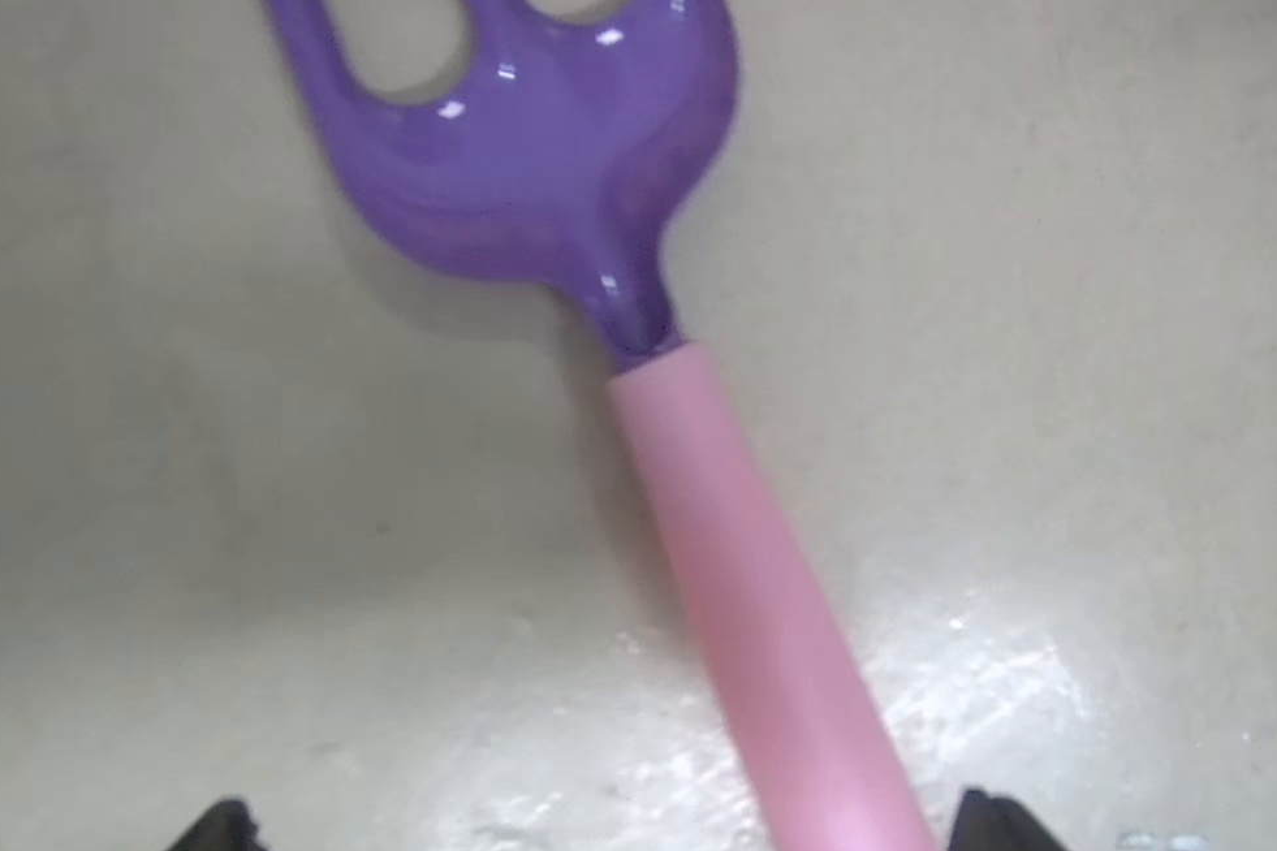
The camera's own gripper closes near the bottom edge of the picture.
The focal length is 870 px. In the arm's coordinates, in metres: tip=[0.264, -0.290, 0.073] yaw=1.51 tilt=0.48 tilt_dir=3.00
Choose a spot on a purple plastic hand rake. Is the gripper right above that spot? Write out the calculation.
Purple plastic hand rake: at (531, 176)
Spot straight below the gripper: (609, 669)
Error right in the picture ≈ -0.013 m
Error up in the picture ≈ 0.078 m
Picture right, in the arm's axes = (cos(yaw), sin(yaw)) = (cos(1.51), sin(1.51)) = (0.061, 0.998)
Picture up, in the arm's axes = (-sin(yaw), cos(yaw)) = (-0.998, 0.061)
Move = error right × picture right + error up × picture up = -0.013 × (0.061, 0.998) + 0.078 × (-0.998, 0.061) = (-0.079, -0.008) m
New position = tip + move = (0.264, -0.290) + (-0.079, -0.008) = (0.185, -0.298) m
Length of the move = √((-0.079)² + (-0.008)²) = 0.079 m
Lined up (within 0.02 m)? 0.079 ≥ 0.02, so no
